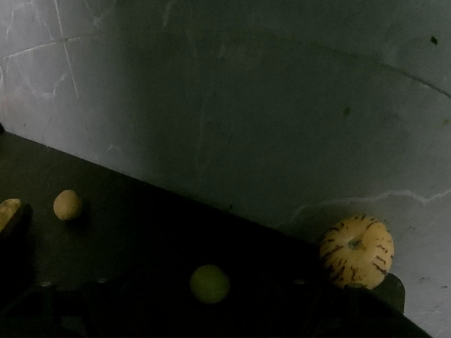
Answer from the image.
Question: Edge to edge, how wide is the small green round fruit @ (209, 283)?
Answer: ~0.025 m

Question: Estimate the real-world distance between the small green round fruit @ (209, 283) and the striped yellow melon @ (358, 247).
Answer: ~0.096 m

